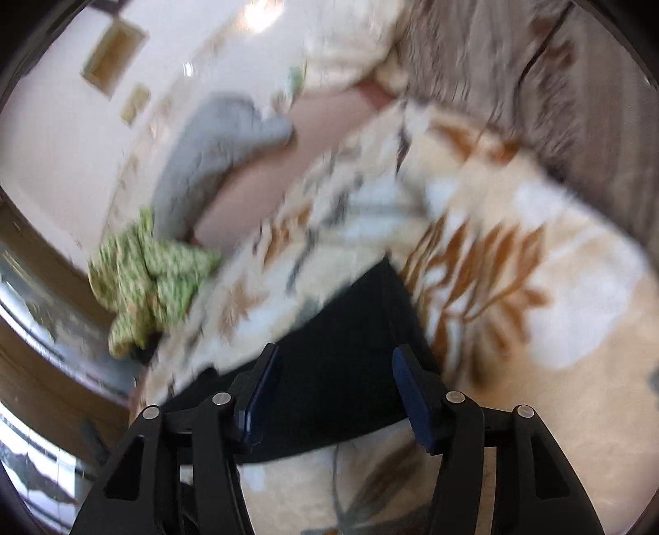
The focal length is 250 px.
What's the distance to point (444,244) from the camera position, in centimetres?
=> 15.4 centimetres
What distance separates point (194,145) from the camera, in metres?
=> 0.516 metres
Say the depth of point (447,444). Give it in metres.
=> 0.061 metres
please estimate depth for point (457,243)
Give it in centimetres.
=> 14.5 centimetres
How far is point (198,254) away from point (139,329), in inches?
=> 13.4 inches
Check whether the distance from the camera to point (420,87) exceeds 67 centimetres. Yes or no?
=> no
